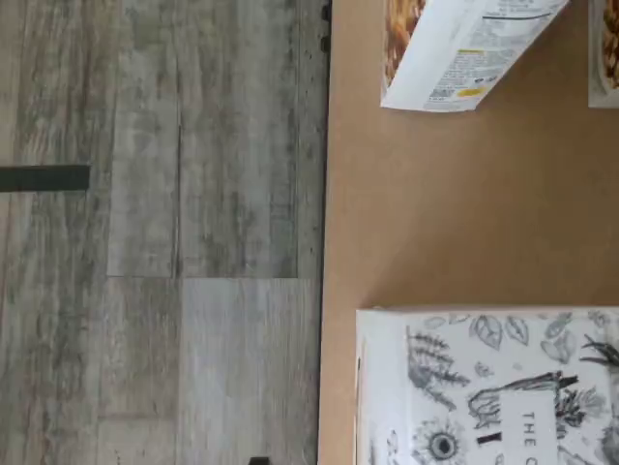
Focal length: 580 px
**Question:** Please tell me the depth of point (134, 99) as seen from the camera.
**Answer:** 43.2 cm

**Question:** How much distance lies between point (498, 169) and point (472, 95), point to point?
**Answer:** 5.2 cm

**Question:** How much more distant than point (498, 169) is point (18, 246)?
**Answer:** 6.2 cm

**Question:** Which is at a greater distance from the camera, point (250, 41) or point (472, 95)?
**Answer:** point (250, 41)

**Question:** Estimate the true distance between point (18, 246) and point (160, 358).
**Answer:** 12.9 cm

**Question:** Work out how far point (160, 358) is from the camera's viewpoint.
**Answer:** 41.0 cm

